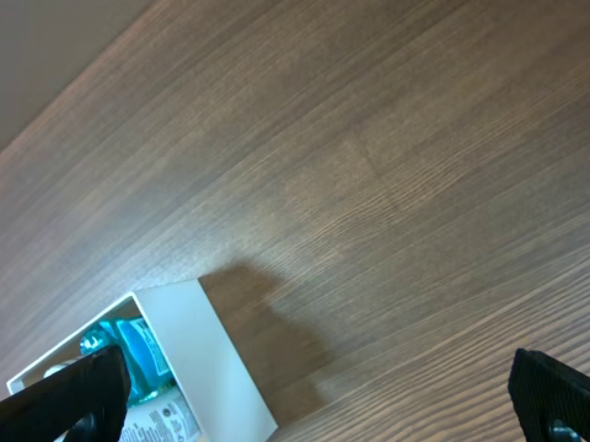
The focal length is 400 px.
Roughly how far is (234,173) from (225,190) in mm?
22

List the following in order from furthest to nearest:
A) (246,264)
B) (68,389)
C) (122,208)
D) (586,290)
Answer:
(122,208) > (246,264) > (586,290) > (68,389)

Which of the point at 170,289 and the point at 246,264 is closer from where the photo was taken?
the point at 170,289

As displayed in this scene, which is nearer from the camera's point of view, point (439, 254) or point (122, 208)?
point (439, 254)

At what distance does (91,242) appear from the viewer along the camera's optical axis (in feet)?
1.719

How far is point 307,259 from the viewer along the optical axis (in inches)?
16.58

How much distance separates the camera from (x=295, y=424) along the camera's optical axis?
1.382ft

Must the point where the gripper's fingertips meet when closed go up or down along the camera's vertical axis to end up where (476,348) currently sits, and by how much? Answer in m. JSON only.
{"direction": "down", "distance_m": 0.085}

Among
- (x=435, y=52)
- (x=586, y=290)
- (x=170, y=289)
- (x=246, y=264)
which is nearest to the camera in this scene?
(x=586, y=290)

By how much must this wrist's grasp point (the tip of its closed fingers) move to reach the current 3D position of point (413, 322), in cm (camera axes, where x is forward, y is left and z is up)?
(28.6, -10.8, -6.5)

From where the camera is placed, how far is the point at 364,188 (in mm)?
401

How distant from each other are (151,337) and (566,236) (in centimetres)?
38.3

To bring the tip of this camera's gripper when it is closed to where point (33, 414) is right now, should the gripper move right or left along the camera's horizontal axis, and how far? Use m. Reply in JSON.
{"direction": "left", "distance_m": 0.050}

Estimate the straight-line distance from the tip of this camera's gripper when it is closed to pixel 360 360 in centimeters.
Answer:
32.8

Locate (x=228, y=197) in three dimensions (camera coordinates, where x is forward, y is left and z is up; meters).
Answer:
(0.457, 0.074, 0.027)

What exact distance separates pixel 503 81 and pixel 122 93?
439mm

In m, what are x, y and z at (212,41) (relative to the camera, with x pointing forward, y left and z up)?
(0.469, 0.095, 0.209)

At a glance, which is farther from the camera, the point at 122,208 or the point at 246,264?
the point at 122,208

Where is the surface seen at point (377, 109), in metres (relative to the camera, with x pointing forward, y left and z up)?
(0.399, -0.085, 0.113)

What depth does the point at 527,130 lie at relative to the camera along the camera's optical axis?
0.349 meters

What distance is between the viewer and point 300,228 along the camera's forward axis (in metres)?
0.425

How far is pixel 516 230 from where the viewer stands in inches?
13.78

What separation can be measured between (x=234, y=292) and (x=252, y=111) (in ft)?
0.666

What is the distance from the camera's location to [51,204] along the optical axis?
550mm

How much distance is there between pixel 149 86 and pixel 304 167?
0.746 ft

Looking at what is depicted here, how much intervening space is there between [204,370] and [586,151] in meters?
0.404

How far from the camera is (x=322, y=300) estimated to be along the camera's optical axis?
0.414 metres
